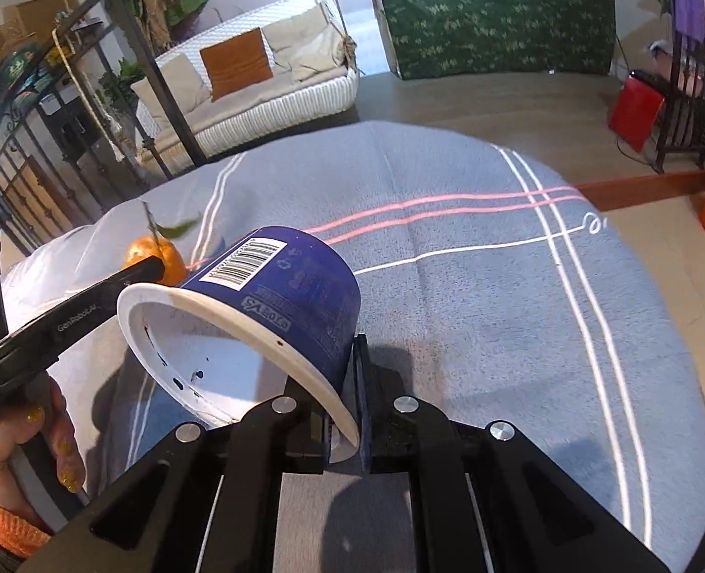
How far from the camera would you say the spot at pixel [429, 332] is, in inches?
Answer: Looks like 6.8 inches.
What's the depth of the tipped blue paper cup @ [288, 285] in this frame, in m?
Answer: I'd estimate 0.093 meters.
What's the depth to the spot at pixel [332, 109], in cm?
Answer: Maybe 111.2 centimeters.
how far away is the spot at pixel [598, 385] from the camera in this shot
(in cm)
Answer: Close to 12.1 centimeters.
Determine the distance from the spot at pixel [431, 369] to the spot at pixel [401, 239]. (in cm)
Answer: It's about 9.6 centimeters.
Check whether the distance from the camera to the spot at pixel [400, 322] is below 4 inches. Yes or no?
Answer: no
